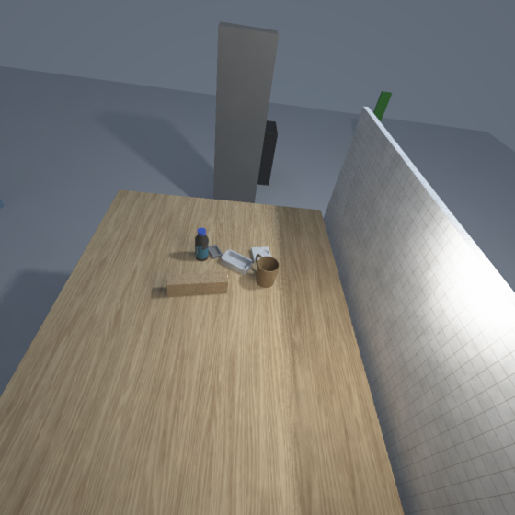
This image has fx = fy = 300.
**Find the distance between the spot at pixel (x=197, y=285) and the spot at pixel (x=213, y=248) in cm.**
24

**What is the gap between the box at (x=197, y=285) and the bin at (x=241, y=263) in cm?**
7

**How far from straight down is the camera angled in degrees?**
45

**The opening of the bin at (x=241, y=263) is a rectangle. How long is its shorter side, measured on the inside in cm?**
5

